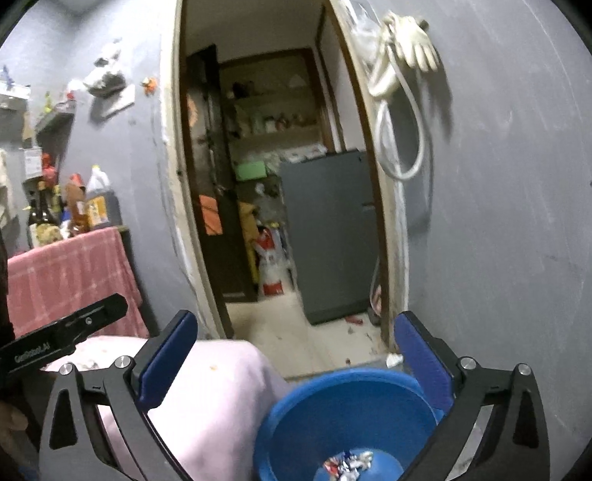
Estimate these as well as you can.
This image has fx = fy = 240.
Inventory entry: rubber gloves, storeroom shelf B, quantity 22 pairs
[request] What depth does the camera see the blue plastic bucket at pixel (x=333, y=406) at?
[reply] 353 mm.
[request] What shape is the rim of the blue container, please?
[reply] Round
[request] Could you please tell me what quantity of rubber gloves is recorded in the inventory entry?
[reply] The inventory entry records 22 pairs of rubber gloves.
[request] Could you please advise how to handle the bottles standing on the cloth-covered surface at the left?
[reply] Keep upright and grip gently
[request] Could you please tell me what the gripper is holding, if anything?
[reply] The gripper does not appear to be holding anything, as its jaws are open.
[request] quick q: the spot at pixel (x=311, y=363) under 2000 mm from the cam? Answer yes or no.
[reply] Yes.
